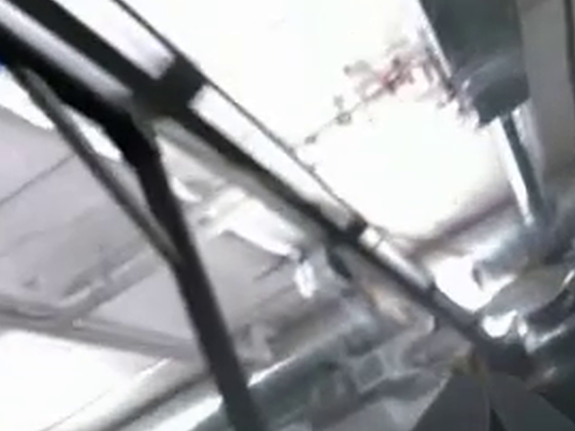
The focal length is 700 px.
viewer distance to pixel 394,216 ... 4.20 metres.
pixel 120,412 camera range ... 5.13 metres.
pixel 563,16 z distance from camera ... 3.30 metres.
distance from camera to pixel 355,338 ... 5.01 metres.
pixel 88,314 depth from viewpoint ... 3.80 metres.
